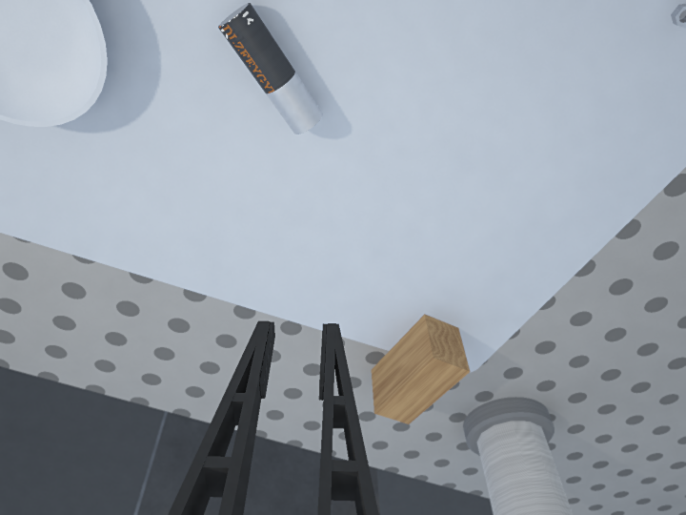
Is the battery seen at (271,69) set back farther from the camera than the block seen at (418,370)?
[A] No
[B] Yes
A
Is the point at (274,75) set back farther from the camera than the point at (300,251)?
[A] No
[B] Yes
A
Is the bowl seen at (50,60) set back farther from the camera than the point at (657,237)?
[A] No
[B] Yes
A
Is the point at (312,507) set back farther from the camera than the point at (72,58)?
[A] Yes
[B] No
A
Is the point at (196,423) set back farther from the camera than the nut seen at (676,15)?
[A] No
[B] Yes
B
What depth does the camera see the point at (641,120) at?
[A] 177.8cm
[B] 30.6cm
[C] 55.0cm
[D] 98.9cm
B
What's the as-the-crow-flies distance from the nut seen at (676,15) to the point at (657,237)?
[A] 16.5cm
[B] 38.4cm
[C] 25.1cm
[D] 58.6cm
A
